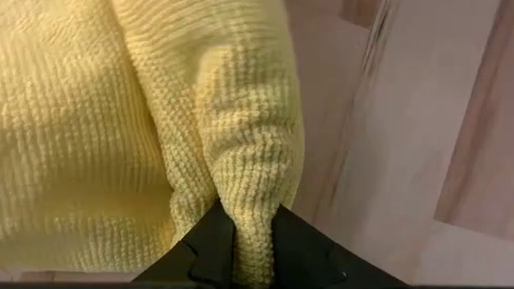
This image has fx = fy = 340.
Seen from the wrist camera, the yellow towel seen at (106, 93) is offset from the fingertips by 4 cm left.
